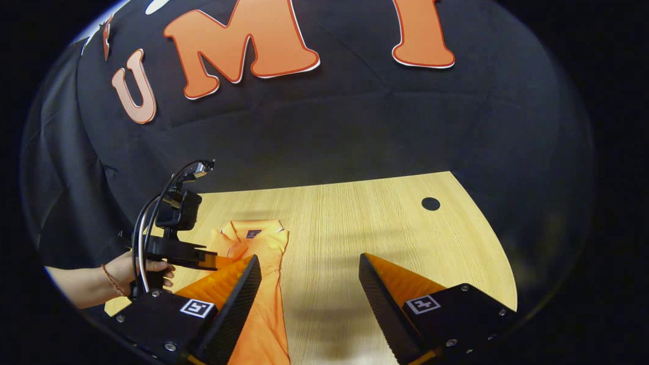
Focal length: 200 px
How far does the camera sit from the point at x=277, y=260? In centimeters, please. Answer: Roughly 38.5 cm.
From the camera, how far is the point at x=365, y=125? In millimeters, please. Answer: Roughly 450 mm.
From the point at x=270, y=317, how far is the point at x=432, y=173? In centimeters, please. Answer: Roughly 61.5 cm.
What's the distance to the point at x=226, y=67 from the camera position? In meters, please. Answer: Roughly 0.330 m.
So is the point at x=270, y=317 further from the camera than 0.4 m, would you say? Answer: No.
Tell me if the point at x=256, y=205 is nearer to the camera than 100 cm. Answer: Yes.
